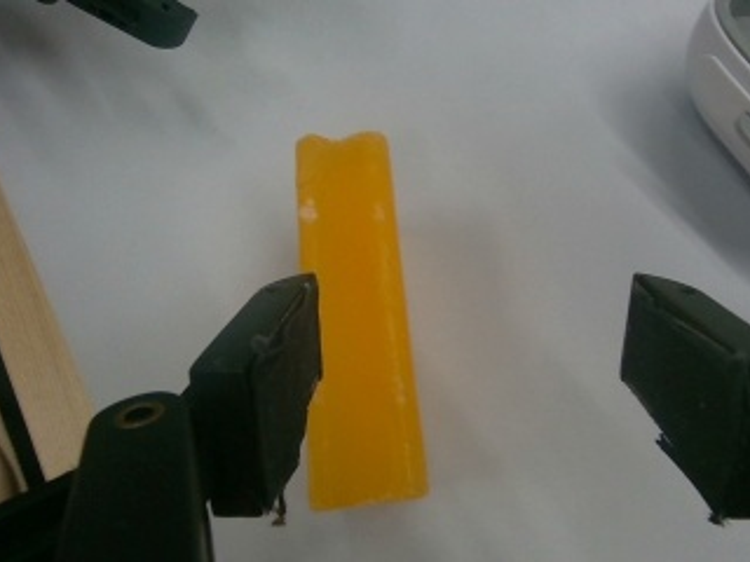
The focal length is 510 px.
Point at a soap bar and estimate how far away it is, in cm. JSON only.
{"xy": [366, 467], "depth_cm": 12.3}
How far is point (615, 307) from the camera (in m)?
0.205
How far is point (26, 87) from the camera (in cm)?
23.6
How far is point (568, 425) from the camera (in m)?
0.188
